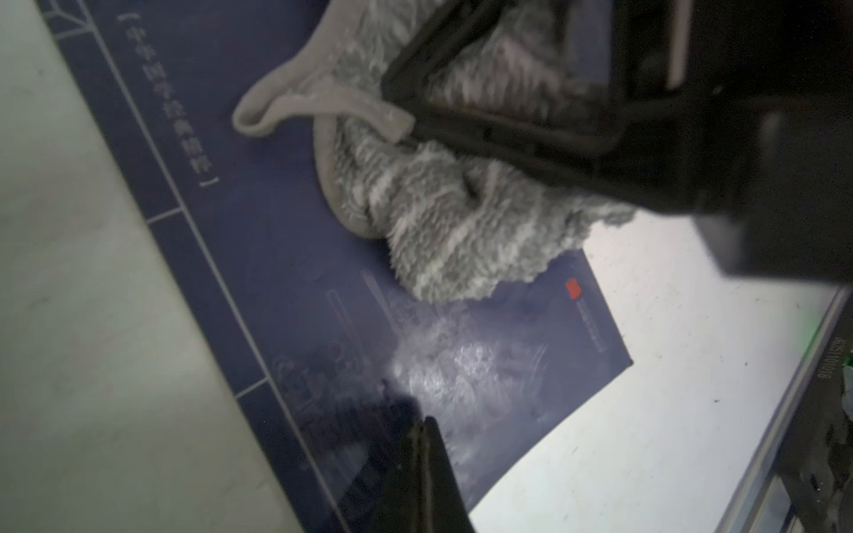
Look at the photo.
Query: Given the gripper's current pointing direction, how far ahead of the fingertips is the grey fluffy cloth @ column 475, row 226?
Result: about 1.6 centimetres
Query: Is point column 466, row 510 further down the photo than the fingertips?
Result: yes
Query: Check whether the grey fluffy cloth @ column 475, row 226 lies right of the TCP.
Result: yes
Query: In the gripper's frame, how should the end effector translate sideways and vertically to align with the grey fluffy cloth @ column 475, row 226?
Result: right by 1.4 centimetres and up by 5.9 centimetres
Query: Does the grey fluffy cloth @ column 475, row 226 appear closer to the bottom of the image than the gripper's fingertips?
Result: no
